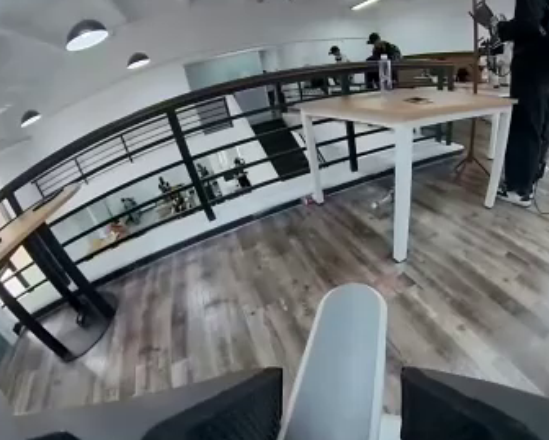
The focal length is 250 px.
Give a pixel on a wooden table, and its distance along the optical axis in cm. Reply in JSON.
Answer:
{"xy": [406, 110], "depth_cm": 83.2}

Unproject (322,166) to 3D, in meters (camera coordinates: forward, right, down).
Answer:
(2.137, 0.410, -0.480)

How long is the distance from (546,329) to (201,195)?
2187 mm

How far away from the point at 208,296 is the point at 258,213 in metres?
0.787

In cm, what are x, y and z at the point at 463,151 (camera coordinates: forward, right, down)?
(223.8, 207.0, -84.7)

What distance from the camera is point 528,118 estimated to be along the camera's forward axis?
1015 millimetres

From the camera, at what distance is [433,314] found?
2.746ft

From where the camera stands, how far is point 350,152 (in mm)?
2037

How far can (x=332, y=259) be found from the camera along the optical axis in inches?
52.68

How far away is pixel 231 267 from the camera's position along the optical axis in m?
1.528

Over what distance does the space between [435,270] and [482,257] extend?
30.4cm

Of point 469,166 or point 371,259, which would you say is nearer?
point 371,259

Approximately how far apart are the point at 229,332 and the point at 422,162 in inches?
89.00

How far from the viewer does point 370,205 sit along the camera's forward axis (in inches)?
68.14

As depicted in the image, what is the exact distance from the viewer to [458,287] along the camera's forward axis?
90.4cm

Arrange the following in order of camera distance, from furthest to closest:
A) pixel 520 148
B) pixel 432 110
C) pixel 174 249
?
1. pixel 174 249
2. pixel 520 148
3. pixel 432 110

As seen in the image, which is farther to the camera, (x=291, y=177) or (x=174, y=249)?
(x=291, y=177)

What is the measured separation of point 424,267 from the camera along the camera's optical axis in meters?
1.079

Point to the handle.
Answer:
(339, 372)
